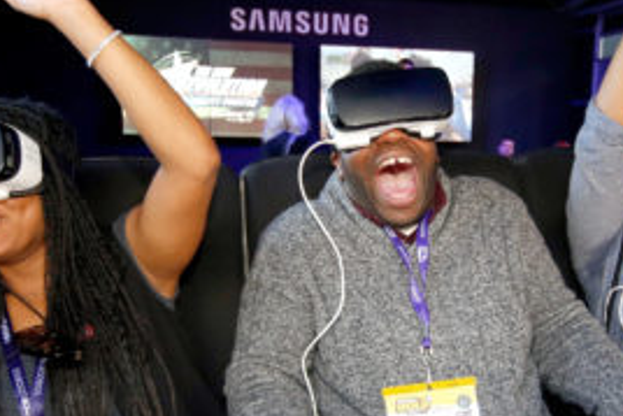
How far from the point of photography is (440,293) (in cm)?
154

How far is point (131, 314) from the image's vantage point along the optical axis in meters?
1.49

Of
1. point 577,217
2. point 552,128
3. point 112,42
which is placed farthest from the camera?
point 552,128

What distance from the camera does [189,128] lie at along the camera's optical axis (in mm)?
1448

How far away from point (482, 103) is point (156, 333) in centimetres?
965

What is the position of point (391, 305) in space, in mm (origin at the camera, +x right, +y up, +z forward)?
(159, -194, 1520)

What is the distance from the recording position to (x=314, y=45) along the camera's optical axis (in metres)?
9.99

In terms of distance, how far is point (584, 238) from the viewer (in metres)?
1.81

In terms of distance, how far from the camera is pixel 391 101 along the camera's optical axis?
1.51 metres

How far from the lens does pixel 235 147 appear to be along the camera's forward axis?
9928 mm

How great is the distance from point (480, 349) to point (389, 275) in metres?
0.23

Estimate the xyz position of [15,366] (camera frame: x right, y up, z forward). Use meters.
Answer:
(-0.54, -0.29, 1.43)

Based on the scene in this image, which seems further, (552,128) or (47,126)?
(552,128)

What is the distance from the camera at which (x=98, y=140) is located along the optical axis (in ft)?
31.6

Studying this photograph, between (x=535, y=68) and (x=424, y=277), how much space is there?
389 inches

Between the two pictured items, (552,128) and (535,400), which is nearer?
(535,400)

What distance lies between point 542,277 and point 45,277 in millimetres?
1010

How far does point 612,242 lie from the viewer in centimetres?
180

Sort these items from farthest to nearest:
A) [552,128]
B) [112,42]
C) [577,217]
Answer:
[552,128] → [577,217] → [112,42]

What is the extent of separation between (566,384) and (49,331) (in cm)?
102

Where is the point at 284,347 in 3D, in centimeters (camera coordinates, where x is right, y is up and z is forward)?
(-5, -27, 148)

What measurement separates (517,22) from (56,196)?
394 inches

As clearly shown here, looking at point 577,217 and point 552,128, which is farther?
point 552,128
